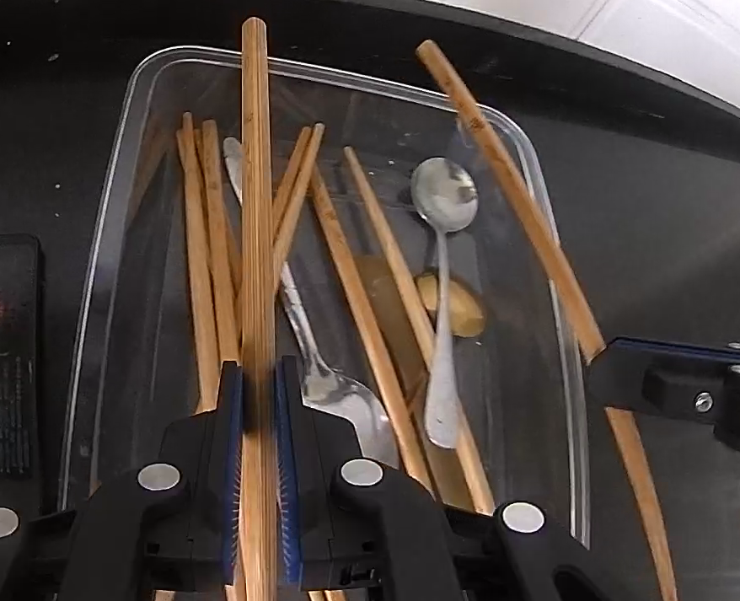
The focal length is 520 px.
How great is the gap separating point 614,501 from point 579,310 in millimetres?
194

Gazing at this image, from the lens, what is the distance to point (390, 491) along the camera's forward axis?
0.080 m

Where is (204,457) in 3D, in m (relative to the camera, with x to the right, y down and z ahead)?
(-0.028, 0.028, 0.085)

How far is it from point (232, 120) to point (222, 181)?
37 mm

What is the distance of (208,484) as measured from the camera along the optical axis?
7.9 cm

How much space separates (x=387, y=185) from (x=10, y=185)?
0.195 metres

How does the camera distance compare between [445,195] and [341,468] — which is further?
[445,195]

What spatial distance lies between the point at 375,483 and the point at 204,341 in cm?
12.6

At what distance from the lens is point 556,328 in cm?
23.5

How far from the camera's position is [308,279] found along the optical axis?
240 millimetres

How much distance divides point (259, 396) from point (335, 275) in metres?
0.120

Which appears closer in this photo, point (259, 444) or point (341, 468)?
point (341, 468)

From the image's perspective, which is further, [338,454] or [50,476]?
[50,476]

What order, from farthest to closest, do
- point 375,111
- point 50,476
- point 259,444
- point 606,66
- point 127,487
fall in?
1. point 606,66
2. point 375,111
3. point 50,476
4. point 259,444
5. point 127,487

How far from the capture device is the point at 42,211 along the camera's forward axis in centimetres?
20.6

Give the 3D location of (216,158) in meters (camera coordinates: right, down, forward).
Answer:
(-0.067, -0.063, 0.218)

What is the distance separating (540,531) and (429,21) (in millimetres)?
297

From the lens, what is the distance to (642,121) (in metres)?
0.426

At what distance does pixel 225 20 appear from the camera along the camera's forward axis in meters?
0.247

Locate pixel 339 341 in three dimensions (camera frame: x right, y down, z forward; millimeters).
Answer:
(-14, 19, 237)

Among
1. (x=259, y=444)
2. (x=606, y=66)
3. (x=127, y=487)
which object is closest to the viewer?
(x=127, y=487)

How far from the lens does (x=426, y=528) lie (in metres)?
0.073

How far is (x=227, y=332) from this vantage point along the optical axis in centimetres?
18.7
